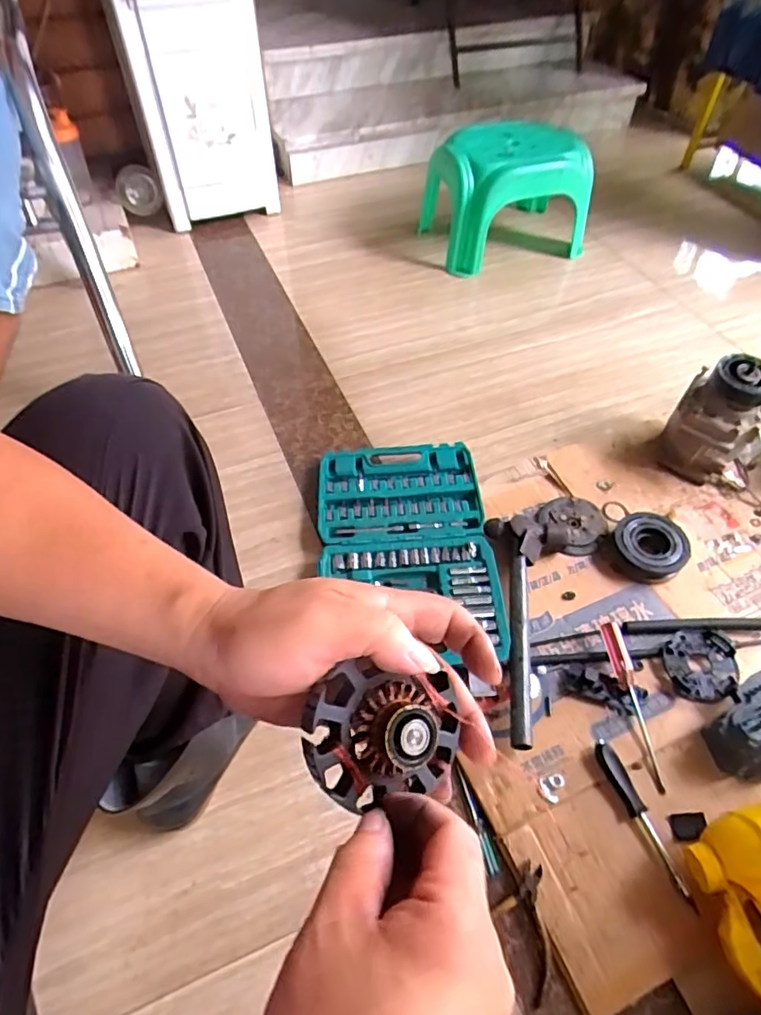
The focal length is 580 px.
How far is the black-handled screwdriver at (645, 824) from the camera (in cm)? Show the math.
Edges: (597, 741), (691, 906)
Real span across the line of sight ≈ 20.5 cm
Span in the image = √((691 − 597)² + (906 − 741)²) = 190 px
Depth = focal length × real span ÷ span in the image = 580 × 20.5 ÷ 190 = 62.6 cm
